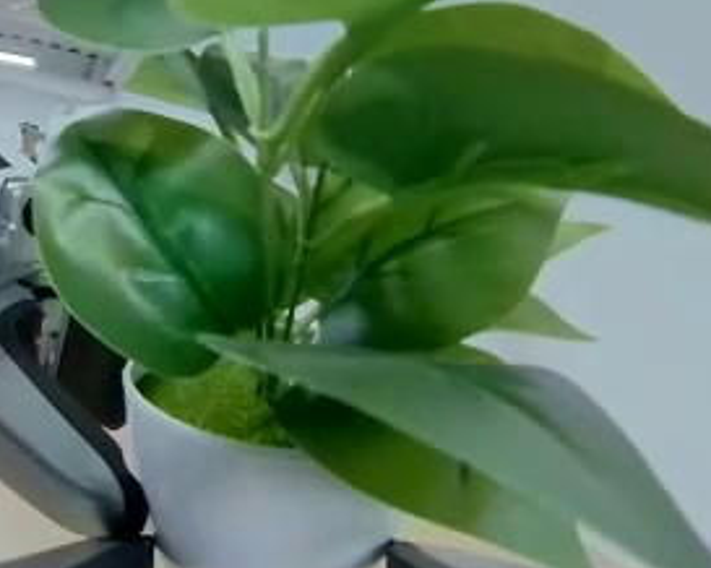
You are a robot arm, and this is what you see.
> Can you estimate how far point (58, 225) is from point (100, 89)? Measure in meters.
5.650 m.
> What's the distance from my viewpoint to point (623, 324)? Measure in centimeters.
56.9 cm.
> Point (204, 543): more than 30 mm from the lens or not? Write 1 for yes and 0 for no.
1
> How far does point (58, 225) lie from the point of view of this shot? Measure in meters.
0.070 m.
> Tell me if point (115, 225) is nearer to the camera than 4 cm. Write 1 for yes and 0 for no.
0
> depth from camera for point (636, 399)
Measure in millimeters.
534 mm.
